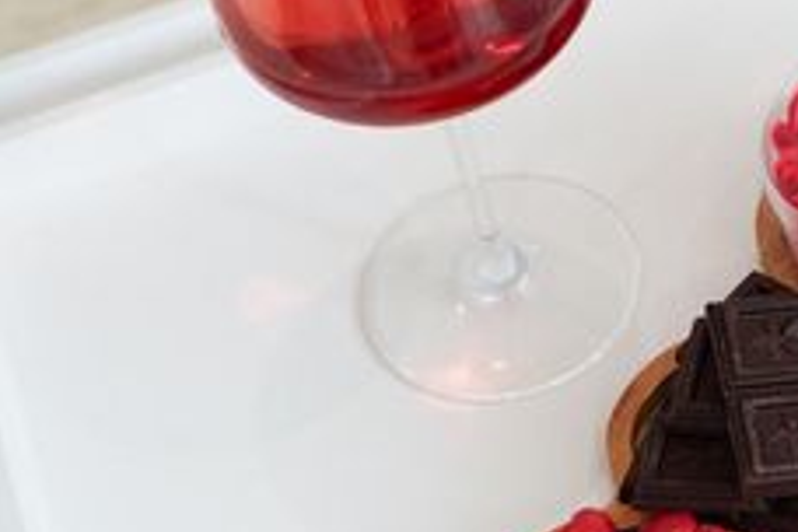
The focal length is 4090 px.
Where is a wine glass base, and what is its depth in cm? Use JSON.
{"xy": [498, 288], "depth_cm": 114.2}
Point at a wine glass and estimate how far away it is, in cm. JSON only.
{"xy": [421, 15], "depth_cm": 101.9}
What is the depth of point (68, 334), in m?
1.147
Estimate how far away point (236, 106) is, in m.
1.184
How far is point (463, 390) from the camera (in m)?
1.122
